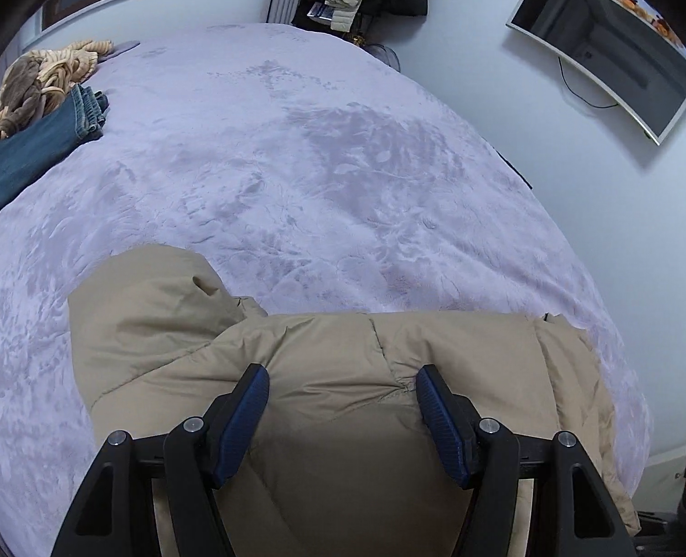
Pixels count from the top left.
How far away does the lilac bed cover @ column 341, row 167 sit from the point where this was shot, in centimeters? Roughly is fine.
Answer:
32
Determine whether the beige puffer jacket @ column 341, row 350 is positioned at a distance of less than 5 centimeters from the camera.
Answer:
No.
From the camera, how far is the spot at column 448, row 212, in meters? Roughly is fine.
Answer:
0.31
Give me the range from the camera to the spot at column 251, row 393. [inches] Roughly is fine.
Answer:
4
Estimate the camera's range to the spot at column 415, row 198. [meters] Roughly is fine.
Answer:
0.31
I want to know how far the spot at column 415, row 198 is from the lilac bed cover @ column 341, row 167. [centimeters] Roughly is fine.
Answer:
9
